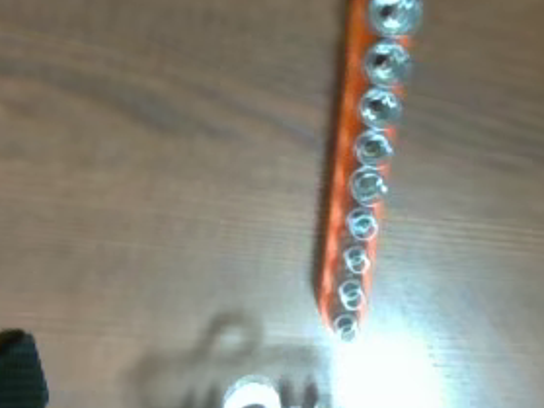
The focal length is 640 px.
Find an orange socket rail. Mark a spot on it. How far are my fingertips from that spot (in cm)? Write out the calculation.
Where the fingertips would meet: at (338, 363), depth ≈ 9.5 cm
Orange socket rail: at (387, 6), depth ≈ 20.6 cm
Ahead = object depth − fingertip depth = 20.6 − 9.5 = 11.1 cm
Right of the fingertips ≈ 1.6 cm
Down from the fingertips ≈ -7.5 cm
Distance = √(ahead² + right² + down²) = √(11.1² + 1.6² + (-7.5)²) = 13.5 cm
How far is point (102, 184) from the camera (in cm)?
21.2
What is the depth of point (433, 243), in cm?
24.1
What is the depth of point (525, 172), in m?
0.242
